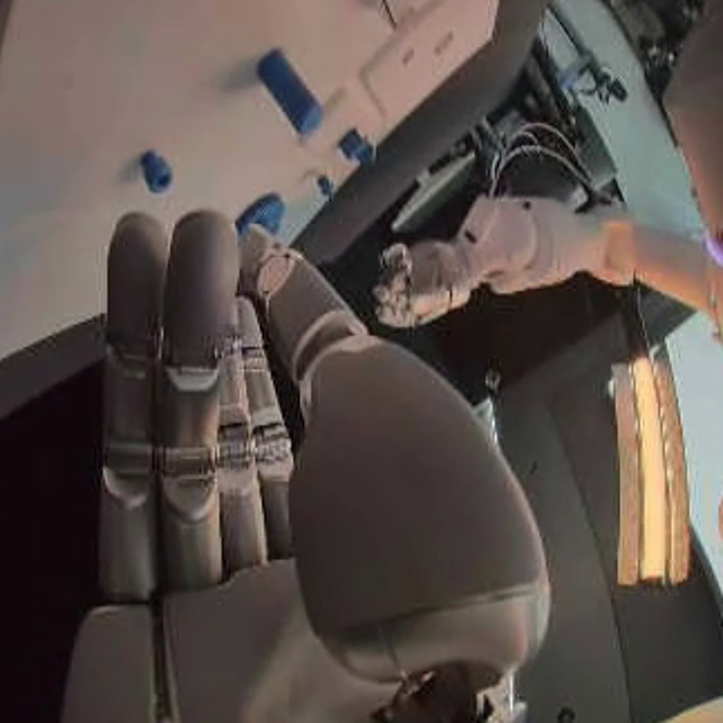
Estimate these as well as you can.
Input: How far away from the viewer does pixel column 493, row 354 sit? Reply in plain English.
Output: I'd say 2.9 meters.
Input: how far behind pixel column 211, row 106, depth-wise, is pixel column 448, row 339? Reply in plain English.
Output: It's 2.9 meters farther away.
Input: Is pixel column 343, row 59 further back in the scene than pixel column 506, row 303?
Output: nope
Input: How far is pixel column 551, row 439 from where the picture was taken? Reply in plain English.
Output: I'd estimate 2.1 meters.
